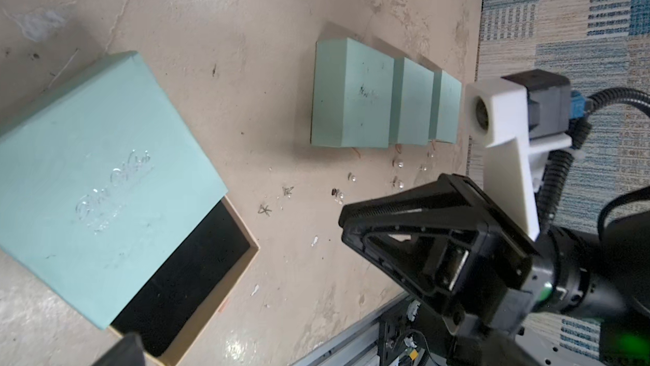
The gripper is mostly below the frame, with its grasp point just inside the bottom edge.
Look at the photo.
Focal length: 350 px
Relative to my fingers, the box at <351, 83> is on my right.
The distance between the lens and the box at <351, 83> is 305 mm.
